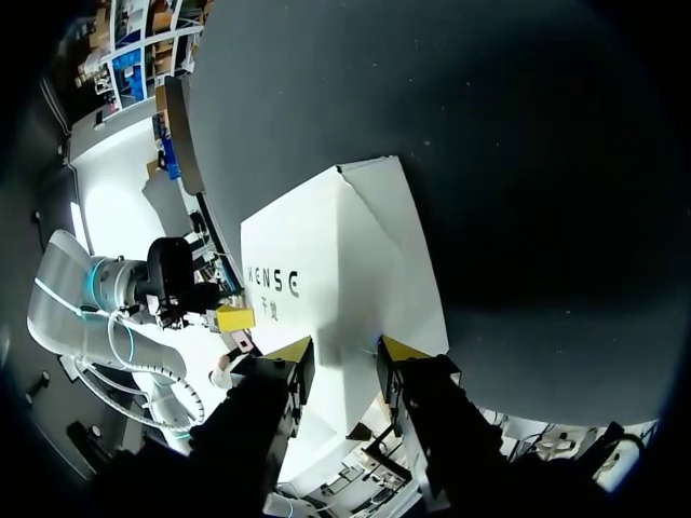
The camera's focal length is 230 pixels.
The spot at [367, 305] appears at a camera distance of 0.106 meters.
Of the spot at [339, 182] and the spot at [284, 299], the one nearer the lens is the spot at [339, 182].
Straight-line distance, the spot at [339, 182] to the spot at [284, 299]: 0.090 meters.
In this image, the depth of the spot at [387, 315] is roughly 0.112 meters.
